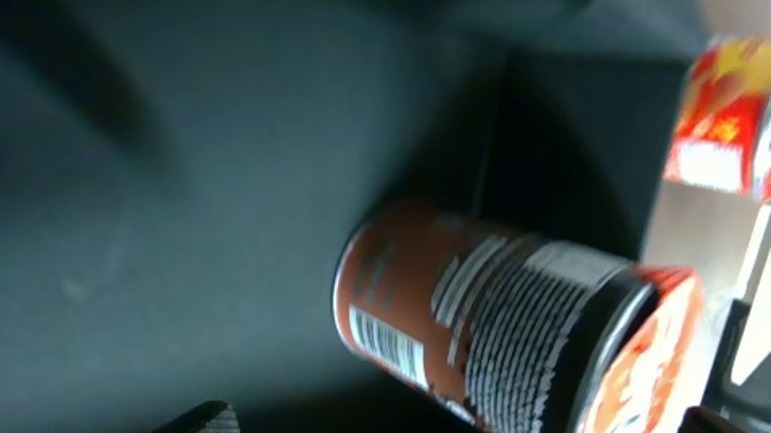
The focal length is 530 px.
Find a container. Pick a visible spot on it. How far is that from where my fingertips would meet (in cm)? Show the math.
Where the fingertips would meet: at (447, 431), depth ≈ 9.5 cm
Container: at (755, 76), depth ≈ 20.7 cm
Forward = object depth − fingertip depth = 20.7 − 9.5 = 11.2 cm
Right of the fingertips ≈ 12.2 cm
Down from the fingertips ≈ -10.2 cm
Distance = √(forward² + right² + down²) = √(11.2² + 12.2² + (-10.2)²) = 19.5 cm
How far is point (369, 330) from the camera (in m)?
0.177
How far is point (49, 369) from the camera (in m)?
0.124
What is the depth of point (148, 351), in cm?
14.2
